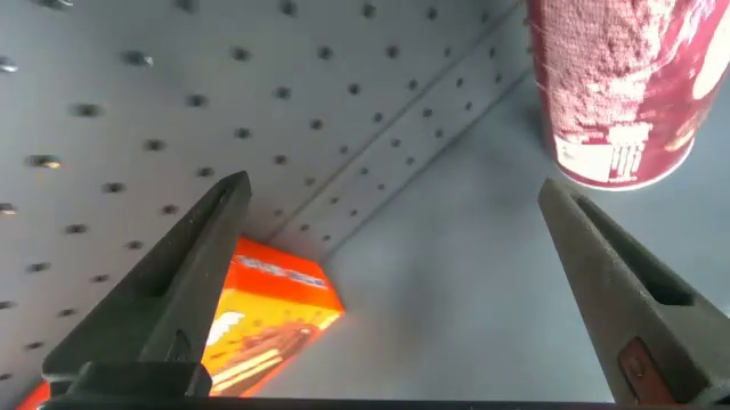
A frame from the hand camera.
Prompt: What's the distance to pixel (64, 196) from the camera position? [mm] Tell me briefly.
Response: The camera sees pixel (64, 196) at a depth of 139 millimetres.

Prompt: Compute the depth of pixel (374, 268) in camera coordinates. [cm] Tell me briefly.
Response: Relative to the camera, pixel (374, 268) sits at a depth of 23.5 centimetres.

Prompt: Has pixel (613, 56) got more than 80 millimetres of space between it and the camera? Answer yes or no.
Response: Yes

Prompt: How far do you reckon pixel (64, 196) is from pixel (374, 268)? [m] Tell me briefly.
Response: The distance from pixel (64, 196) to pixel (374, 268) is 0.159 metres.

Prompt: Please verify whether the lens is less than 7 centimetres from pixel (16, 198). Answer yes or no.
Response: No

